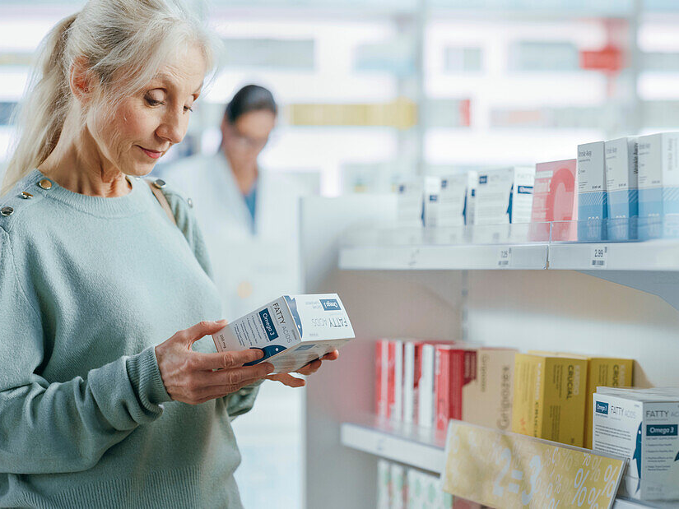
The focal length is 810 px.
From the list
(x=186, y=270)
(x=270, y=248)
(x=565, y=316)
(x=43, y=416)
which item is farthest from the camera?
(x=270, y=248)

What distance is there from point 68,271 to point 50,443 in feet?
1.01

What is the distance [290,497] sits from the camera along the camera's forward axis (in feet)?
14.6

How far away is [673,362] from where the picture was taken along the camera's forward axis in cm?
173

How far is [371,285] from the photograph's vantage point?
7.89 ft

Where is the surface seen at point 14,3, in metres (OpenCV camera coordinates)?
(-1.80, -1.39, 4.43)

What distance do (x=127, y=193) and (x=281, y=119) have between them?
10.5ft

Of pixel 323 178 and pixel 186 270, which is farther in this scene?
pixel 323 178

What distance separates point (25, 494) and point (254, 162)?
3.23 m

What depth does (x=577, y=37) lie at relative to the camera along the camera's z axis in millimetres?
5228

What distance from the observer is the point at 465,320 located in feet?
8.00

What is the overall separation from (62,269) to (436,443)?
40.5 inches

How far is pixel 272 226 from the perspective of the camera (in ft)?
14.7

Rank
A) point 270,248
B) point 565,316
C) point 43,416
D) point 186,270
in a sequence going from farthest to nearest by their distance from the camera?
point 270,248 → point 565,316 → point 186,270 → point 43,416

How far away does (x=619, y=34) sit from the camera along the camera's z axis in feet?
17.2

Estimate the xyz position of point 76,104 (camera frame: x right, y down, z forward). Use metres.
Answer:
(-0.50, -0.29, 1.53)

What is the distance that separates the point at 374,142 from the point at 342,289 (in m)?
2.73

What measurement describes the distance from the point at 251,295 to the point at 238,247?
10.8 inches

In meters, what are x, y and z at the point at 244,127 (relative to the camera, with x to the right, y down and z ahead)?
(-0.52, -0.70, 4.44)

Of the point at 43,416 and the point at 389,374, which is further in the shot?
the point at 389,374

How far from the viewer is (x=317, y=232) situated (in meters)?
2.38

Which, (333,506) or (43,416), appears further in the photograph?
(333,506)

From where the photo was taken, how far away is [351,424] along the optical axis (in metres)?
2.32
